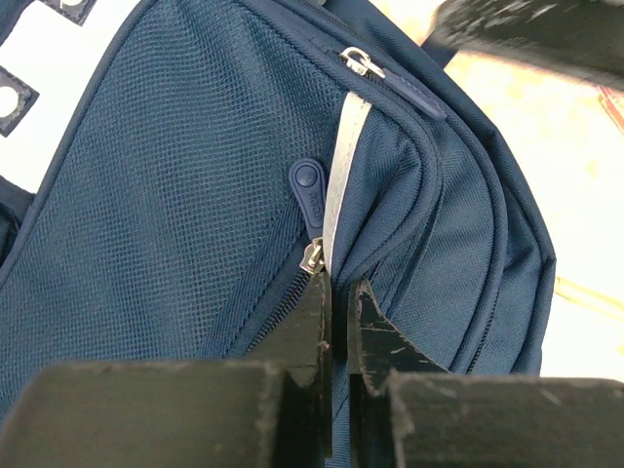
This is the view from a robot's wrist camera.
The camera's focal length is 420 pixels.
Measured from the camera, the farther of the zipper slider at (312, 255) and point (584, 175) is point (584, 175).
Measured from the camera, the farther of point (413, 386) and the bag fabric at (164, 195) is the bag fabric at (164, 195).
Measured from the camera, the farther of point (552, 89) and point (452, 357) is point (552, 89).
The estimated depth of point (455, 289) from the camera is 161 millimeters.
The depth of point (216, 168) is 170 millimeters.
Between the zipper slider at (312, 255) and the bag fabric at (164, 195), the distance is 67 millimeters.
The depth at point (296, 274) is 161 millimeters.
